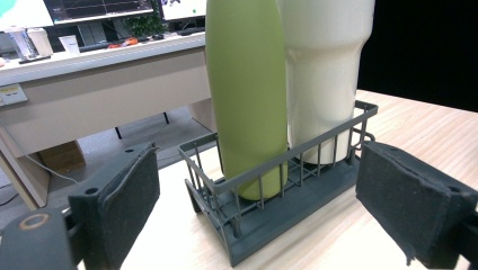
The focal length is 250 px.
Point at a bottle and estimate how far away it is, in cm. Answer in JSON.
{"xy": [245, 36], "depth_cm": 18.0}
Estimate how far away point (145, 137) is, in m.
2.039
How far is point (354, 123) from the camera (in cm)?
28.0
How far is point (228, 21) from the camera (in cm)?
17.8
